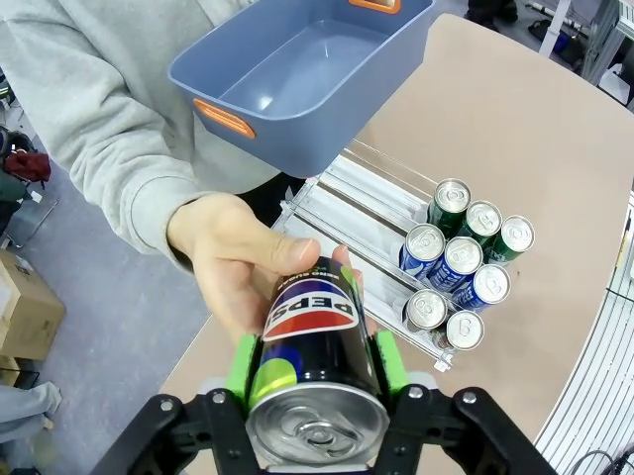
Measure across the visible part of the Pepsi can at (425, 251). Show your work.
True span ≈ 4.8 cm
Edges: (405, 242), (438, 258)
Span in pixels = √((438 − 405)² + (258 − 242)²) = 37 px
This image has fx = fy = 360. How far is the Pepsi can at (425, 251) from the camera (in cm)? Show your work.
Depth = focal length × true span ÷ span in pixels = 360 × 4.8 ÷ 37 = 46.7 cm
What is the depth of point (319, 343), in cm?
11.8
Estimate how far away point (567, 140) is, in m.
0.609
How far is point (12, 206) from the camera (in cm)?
155.9
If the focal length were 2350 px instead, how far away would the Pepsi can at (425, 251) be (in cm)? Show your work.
Depth = focal length × true span ÷ span in pixels = 2350 × 4.8 ÷ 37 = 304.9 cm
